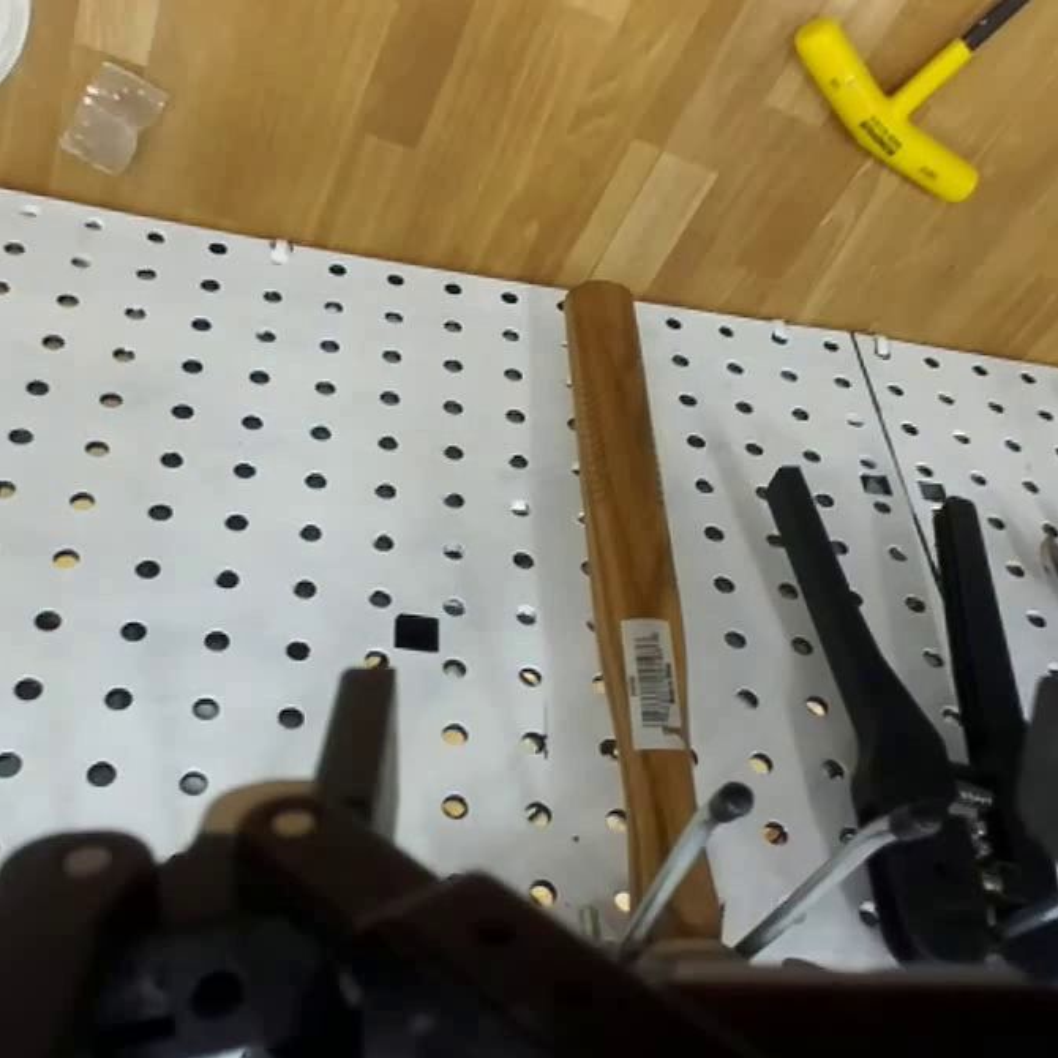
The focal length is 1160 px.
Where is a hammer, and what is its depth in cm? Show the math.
Position in the image: (622, 506)
Endpoints: (594, 619), (679, 608)
Apparent size = √((679 − 594)² + (619 − 608)²) = 86 px
Physical size ≈ 2.7 cm
Distance from the camera = focal length × physical size ÷ apparent size = 1160 × 2.7 ÷ 86 = 36.4 cm
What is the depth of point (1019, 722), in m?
0.389
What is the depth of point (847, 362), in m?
0.545
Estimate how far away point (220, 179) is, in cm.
48.7
